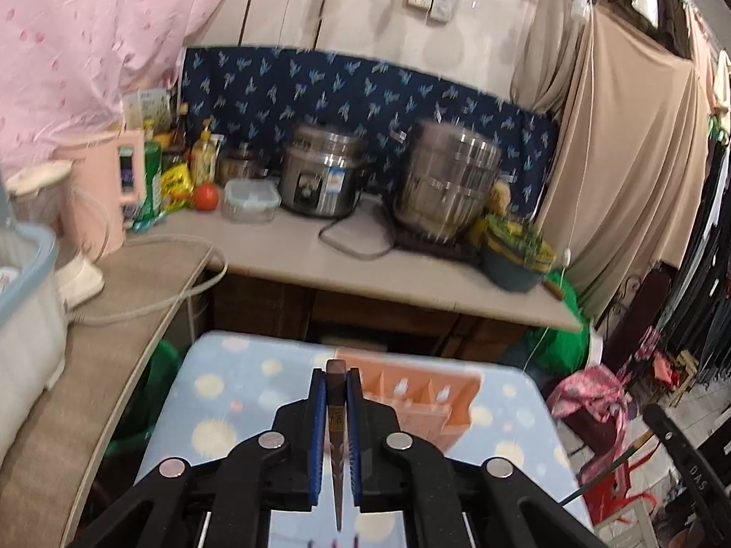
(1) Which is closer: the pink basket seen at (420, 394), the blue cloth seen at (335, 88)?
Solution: In this photo, of the pink basket seen at (420, 394) and the blue cloth seen at (335, 88), the one closer to the camera is the pink basket.
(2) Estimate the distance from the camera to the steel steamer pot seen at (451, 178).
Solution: The steel steamer pot seen at (451, 178) lies at roughly 30.5 in from the camera.
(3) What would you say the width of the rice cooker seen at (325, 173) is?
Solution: Width-wise, the rice cooker seen at (325, 173) comes in at 9.5 in.
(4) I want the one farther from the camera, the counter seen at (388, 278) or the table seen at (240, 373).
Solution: Of the pair the counter seen at (388, 278) and the table seen at (240, 373), the one farther out is the counter.
